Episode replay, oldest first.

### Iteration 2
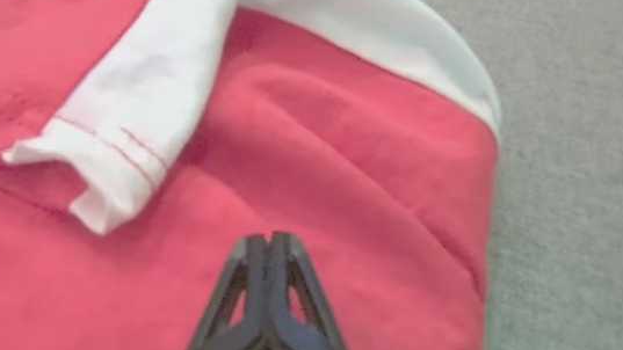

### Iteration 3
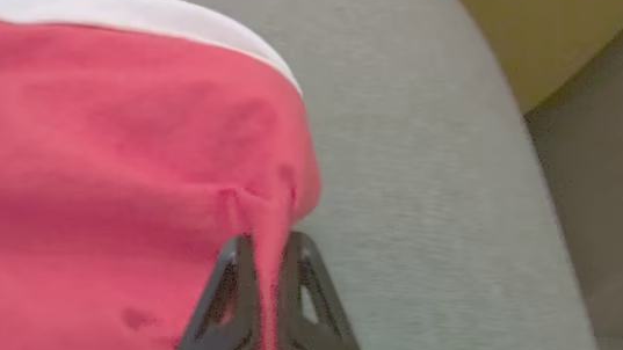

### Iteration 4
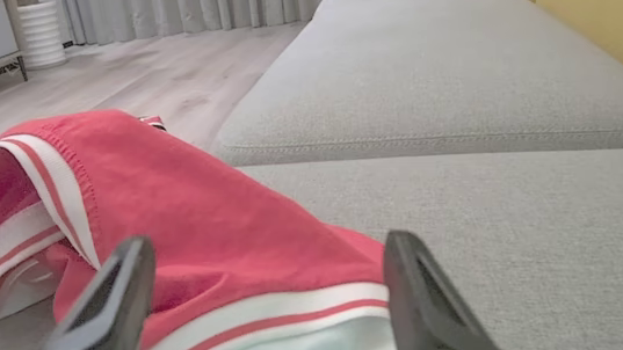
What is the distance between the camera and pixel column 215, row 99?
2215 millimetres.
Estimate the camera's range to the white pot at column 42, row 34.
Maybe 3219 millimetres.
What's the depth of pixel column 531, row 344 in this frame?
That's 257 millimetres.
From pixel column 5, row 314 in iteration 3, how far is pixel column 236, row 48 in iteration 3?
Best guess: 98 millimetres.
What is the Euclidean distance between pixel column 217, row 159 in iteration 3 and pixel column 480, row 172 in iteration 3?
About 147 millimetres.
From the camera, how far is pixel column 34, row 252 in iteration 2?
The camera is 103 millimetres from pixel column 34, row 252 in iteration 2.
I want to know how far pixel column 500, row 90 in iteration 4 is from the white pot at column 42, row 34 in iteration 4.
Approximately 3164 millimetres.
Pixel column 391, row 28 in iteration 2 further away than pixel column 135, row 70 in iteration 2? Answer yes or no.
Yes
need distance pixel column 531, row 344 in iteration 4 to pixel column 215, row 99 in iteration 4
I'd say 2048 millimetres.
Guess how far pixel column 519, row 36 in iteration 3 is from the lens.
It's about 484 millimetres away.
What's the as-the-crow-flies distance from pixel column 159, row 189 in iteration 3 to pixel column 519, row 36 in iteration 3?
roughly 417 millimetres
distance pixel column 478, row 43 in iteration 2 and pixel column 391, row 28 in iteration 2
roughly 82 millimetres
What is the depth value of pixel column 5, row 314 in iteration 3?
Maybe 123 millimetres.
